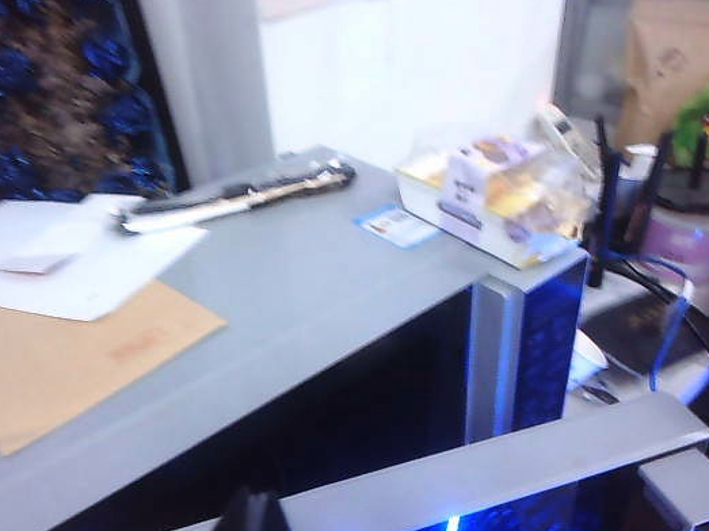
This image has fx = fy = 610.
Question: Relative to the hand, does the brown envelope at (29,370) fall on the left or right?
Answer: Left

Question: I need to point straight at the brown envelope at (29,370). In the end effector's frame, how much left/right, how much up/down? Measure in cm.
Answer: 16.6 cm left / 16.2 cm down

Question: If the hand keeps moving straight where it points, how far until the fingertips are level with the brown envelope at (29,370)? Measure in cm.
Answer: 22.5 cm

